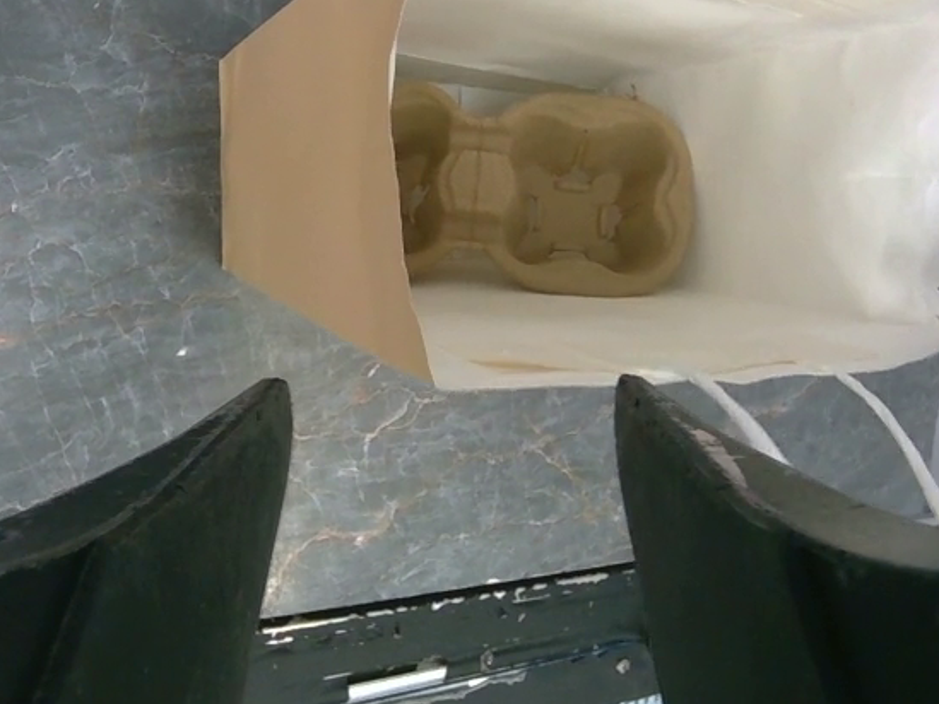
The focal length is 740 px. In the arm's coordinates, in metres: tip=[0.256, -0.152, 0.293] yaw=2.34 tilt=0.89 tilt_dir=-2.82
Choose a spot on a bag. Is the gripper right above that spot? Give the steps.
Bag: pixel (818, 60)
Spot straight below the gripper: (210, 291)
Error right in the picture: about 0.213 m
Error up in the picture: about 0.102 m
Picture right, in the arm's axes = (cos(yaw), sin(yaw)) = (cos(2.34), sin(2.34)) = (-0.696, 0.718)
Picture up, in the arm's axes = (-sin(yaw), cos(yaw)) = (-0.718, -0.696)
Move = error right * picture right + error up * picture up = 0.213 * (-0.696, 0.718) + 0.102 * (-0.718, -0.696) = (-0.221, 0.082) m
New position = tip + move = (0.256, -0.152) + (-0.221, 0.082) = (0.035, -0.070) m
Distance to move = sqrt((-0.221)^2 + 0.082^2) = 0.236 m
Lined up (within 0.02 m)? 0.236 >= 0.02, so no
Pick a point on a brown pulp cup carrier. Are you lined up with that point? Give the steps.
Brown pulp cup carrier: pixel (546, 185)
Spot straight below the gripper: (210, 291)
Error right in the picture: about 0.174 m
Error up in the picture: about 0.057 m
Picture right, in the arm's axes = (cos(yaw), sin(yaw)) = (cos(2.34), sin(2.34)) = (-0.696, 0.718)
Picture up, in the arm's axes = (-sin(yaw), cos(yaw)) = (-0.718, -0.696)
Move = error right * picture right + error up * picture up = 0.174 * (-0.696, 0.718) + 0.057 * (-0.718, -0.696) = (-0.162, 0.085) m
New position = tip + move = (0.256, -0.152) + (-0.162, 0.085) = (0.094, -0.067) m
Distance to move = sqrt((-0.162)^2 + 0.085^2) = 0.183 m
Lined up (within 0.02 m)? 0.183 >= 0.02, so no
